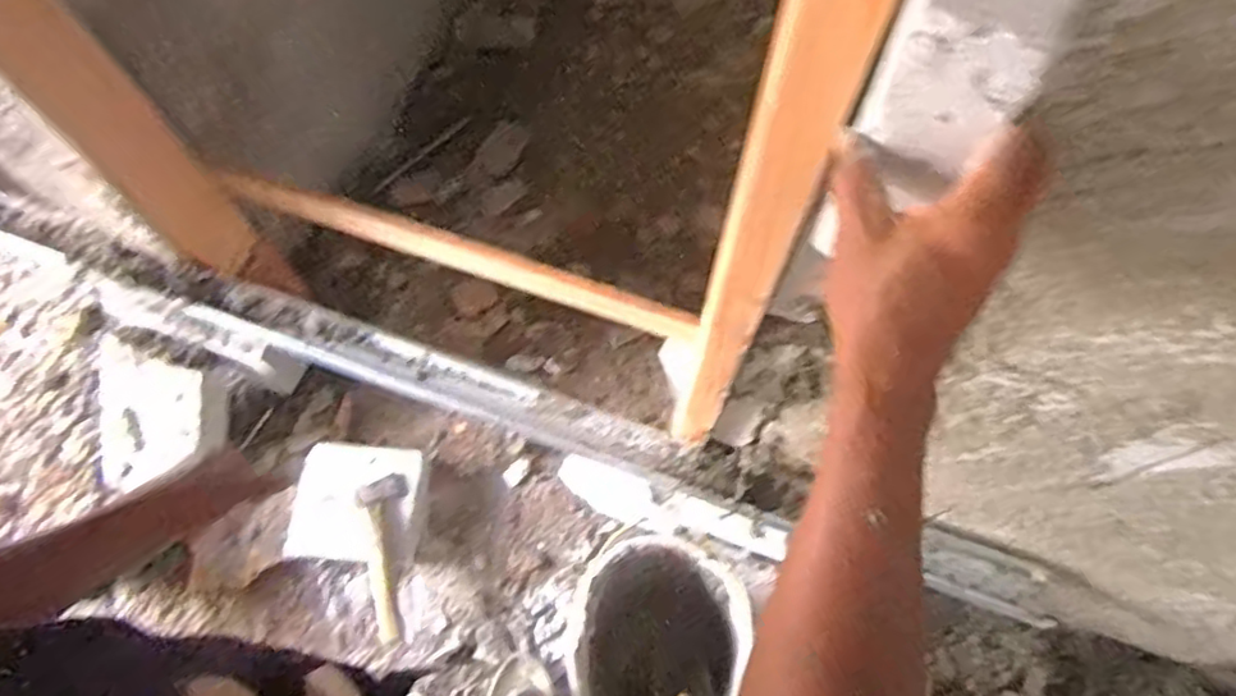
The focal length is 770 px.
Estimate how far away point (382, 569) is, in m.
1.355
